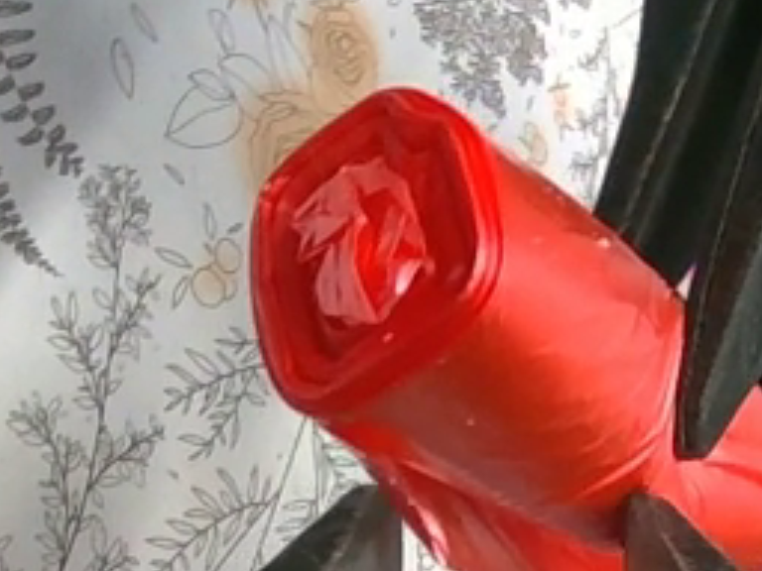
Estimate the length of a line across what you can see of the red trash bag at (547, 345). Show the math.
Actual size ≈ 3.7 cm
Opposite edges: (391, 495), (636, 260)
Size in the image = sqrt((636 - 391)^2 + (495 - 260)^2) = 339 px
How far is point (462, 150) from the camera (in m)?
0.10
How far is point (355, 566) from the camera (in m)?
0.11
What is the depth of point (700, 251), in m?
0.15
